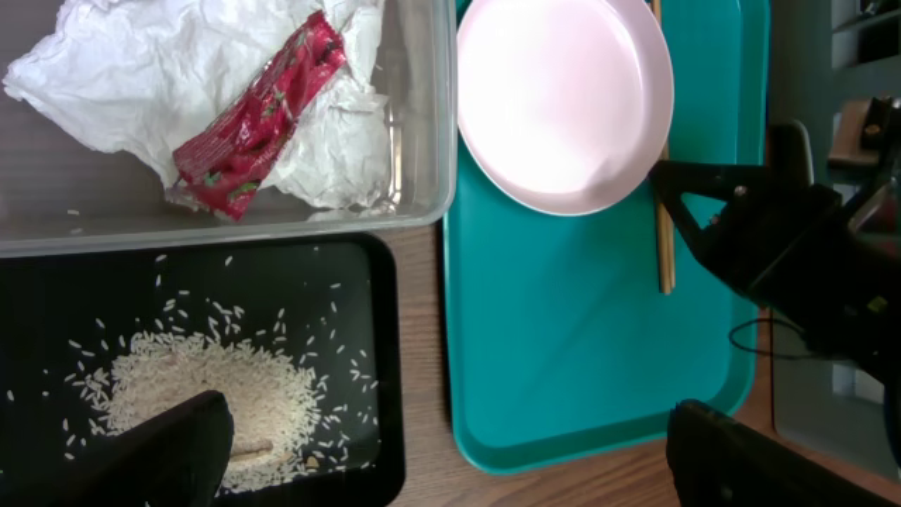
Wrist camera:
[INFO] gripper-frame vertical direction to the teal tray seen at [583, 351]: down
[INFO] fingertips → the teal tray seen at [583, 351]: 317 mm
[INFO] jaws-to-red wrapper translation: 118 mm to the left, 12 mm up and 165 mm forward
